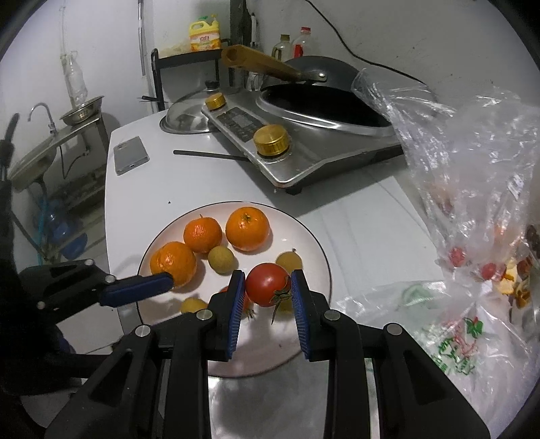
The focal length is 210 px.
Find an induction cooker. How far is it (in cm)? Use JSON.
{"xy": [297, 152], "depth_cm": 22.6}
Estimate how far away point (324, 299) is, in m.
0.093
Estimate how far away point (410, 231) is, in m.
0.249
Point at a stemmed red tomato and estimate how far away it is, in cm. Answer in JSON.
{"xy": [268, 284], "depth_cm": 11.3}
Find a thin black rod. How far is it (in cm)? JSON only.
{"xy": [209, 155], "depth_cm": 35.9}
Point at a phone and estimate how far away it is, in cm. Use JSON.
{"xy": [131, 154], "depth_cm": 36.9}
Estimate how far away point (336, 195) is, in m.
0.293
